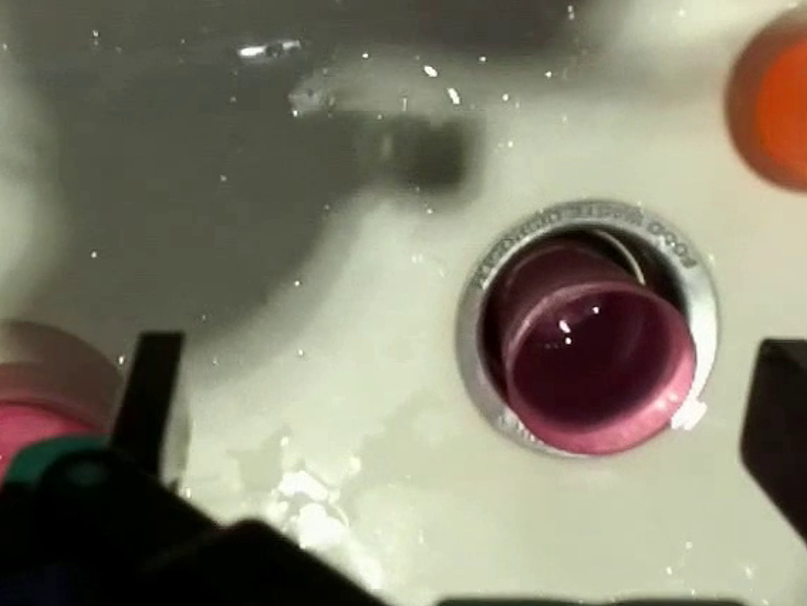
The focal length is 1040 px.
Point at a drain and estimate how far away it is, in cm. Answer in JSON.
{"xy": [591, 239], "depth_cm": 44.0}
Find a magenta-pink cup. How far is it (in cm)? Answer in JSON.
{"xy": [597, 349], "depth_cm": 43.9}
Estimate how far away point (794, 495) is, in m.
0.14
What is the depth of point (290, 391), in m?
0.45
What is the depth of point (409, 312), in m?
0.44
